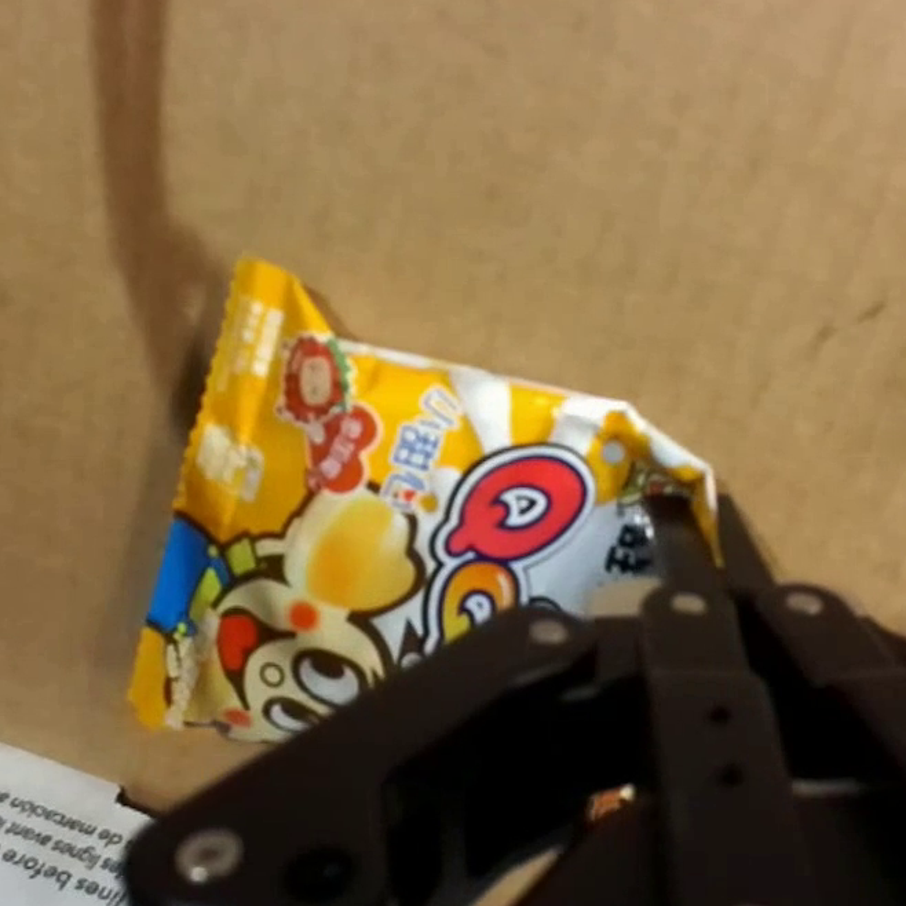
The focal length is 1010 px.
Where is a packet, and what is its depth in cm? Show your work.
Location: (412, 490)
Edge pixels: (179, 486), (588, 598)
Apparent size = sqrt((588 - 179)^2 + (598 - 486)^2) = 424 px
True size ≈ 7.2 cm
Distance from the camera = focal length * true size / apparent size = 1010 * 7.2 / 424 = 17.2 cm
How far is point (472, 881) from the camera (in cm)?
11.2
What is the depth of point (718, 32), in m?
0.150
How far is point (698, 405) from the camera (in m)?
0.171
